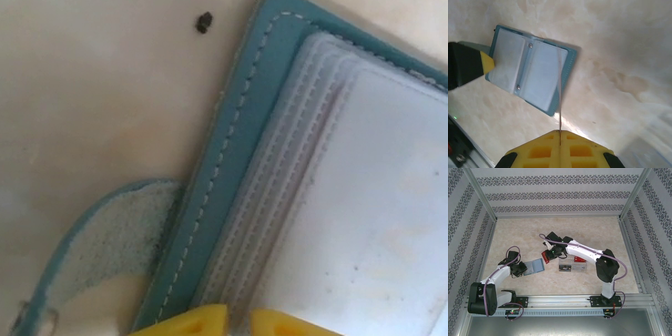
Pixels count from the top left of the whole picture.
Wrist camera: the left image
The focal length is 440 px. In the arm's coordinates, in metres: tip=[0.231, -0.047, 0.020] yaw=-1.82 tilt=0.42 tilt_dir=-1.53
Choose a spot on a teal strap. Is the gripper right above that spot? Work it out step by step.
Teal strap: pixel (89, 243)
Going straight down, the gripper lands at: (239, 326)
Error right in the image ~ -0.028 m
Error up in the image ~ 0.024 m
Image right, in the arm's axes = (cos(yaw), sin(yaw)) = (cos(-1.82), sin(-1.82)) = (-0.247, -0.969)
Image up, in the arm's axes = (-sin(yaw), cos(yaw)) = (0.969, -0.247)
Move = error right * image right + error up * image up = -0.028 * (-0.247, -0.969) + 0.024 * (0.969, -0.247) = (0.030, 0.021) m
Goal = tip + move = (0.231, -0.047) + (0.030, 0.021) = (0.261, -0.026) m
Distance to move = sqrt(0.030**2 + 0.021**2) = 0.037 m
Lined up (within 0.02 m)? 0.037 >= 0.02, so no
